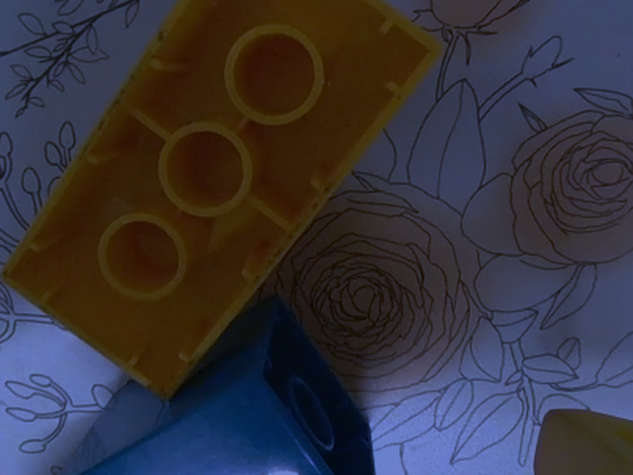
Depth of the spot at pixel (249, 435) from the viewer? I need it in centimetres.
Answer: 8.2 cm
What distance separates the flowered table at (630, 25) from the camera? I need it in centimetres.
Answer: 9.9 cm
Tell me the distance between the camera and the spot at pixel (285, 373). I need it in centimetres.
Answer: 9.2 cm
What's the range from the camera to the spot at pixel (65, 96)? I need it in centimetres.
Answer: 10.3 cm
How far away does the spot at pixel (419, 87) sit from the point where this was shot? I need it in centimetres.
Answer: 10.2 cm
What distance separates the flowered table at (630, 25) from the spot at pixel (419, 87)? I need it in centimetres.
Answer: 3.4 cm
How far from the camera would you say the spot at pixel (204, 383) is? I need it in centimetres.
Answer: 8.9 cm
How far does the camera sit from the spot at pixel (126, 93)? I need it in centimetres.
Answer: 8.0 cm
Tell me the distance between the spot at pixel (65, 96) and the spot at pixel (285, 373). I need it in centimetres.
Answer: 6.1 cm
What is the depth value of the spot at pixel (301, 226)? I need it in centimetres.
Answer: 8.4 cm
